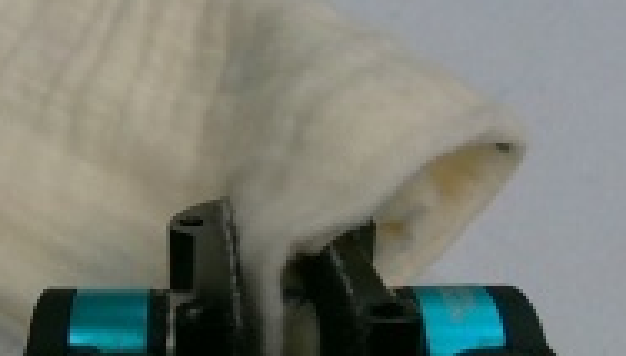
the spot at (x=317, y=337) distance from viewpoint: 9.0 centimeters
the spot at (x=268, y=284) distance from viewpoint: 9.2 centimeters
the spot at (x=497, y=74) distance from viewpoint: 25.5 centimeters
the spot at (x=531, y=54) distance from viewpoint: 26.4 centimeters
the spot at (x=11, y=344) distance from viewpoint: 16.5 centimeters
